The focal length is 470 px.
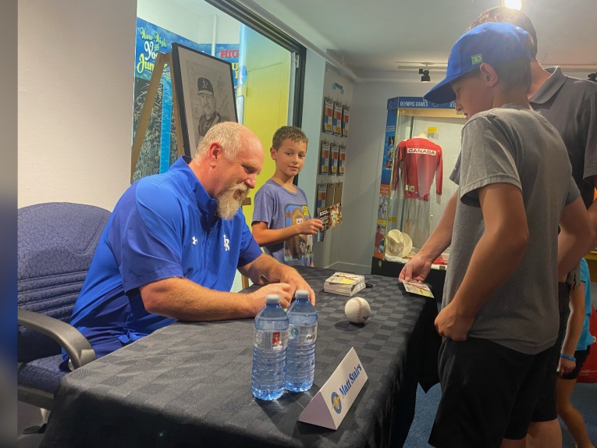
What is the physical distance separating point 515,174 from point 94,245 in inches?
65.5

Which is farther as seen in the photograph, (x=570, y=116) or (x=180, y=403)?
(x=570, y=116)

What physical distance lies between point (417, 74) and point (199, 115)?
3528mm

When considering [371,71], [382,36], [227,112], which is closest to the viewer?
[227,112]

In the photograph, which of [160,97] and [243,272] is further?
[160,97]

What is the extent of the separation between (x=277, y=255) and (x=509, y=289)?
166cm

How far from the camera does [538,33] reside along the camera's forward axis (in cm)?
367

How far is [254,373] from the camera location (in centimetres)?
101

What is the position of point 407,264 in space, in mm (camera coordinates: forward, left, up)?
(2131, -498, -183)

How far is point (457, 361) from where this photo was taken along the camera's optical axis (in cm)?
117

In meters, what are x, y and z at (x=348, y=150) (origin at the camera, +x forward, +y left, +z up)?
(6.04, -0.64, 0.94)

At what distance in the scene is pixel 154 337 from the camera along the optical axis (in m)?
1.33

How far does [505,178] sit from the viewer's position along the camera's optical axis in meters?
1.04

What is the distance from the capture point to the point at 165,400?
957 millimetres

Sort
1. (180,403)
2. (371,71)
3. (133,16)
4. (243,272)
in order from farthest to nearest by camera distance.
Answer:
(371,71) > (133,16) > (243,272) > (180,403)

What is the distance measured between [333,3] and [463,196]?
9.43 ft

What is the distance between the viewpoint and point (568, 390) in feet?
6.43

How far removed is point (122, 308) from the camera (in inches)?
67.1

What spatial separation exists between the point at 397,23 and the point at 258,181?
1989 millimetres

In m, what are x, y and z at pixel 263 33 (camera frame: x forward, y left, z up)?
(4.24, 0.31, 1.69)

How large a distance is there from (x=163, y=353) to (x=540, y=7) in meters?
3.27

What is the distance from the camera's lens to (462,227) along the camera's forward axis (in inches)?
47.0

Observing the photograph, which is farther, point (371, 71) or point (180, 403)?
point (371, 71)
